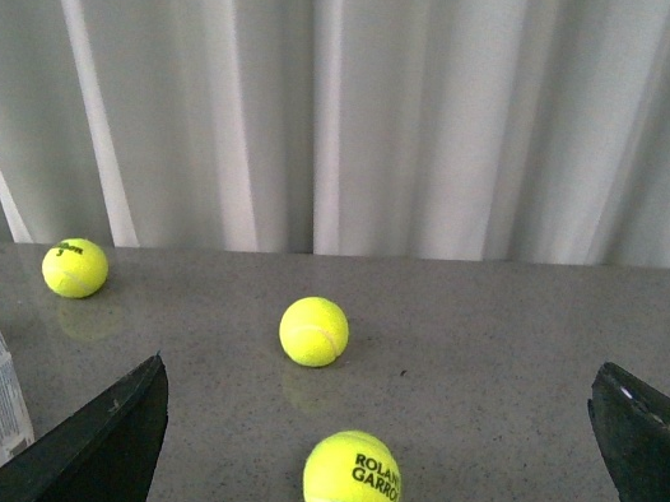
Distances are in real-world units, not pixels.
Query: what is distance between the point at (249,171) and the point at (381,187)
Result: It comes to 0.176m.
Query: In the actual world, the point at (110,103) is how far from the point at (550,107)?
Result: Around 0.539m, point to point.
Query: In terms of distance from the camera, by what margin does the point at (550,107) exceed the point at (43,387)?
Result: Around 0.172m, I think.
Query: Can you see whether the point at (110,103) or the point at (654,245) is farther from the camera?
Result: I'd go with the point at (654,245).
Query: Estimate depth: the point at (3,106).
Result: Maybe 0.602m.
